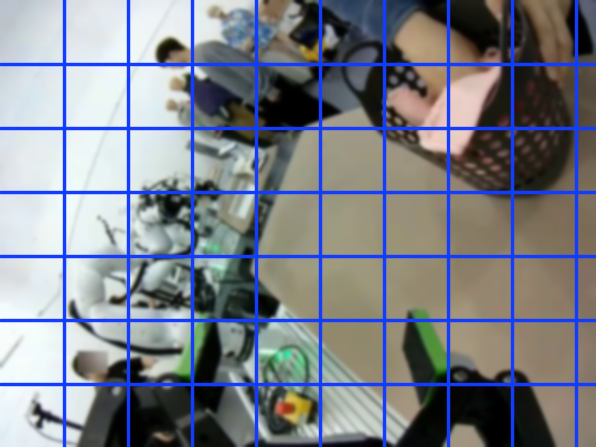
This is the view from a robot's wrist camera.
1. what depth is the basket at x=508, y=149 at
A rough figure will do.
approx. 0.3 metres
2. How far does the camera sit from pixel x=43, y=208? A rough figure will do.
approx. 3.0 metres
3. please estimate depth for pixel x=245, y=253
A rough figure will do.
approx. 2.4 metres
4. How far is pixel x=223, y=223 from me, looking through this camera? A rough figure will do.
approx. 2.6 metres
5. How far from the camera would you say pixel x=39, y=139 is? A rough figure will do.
approx. 2.9 metres
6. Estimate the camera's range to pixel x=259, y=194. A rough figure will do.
approx. 2.1 metres
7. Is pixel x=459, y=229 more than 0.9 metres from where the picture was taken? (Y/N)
N
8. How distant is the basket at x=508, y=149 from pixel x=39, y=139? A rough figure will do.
approx. 4.1 metres
